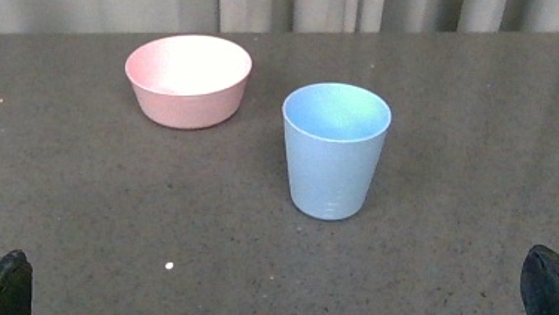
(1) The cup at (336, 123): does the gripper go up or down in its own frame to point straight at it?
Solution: Down
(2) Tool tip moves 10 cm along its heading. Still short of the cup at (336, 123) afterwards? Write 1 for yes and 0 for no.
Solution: 1
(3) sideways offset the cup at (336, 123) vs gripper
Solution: Right: 7.9 cm
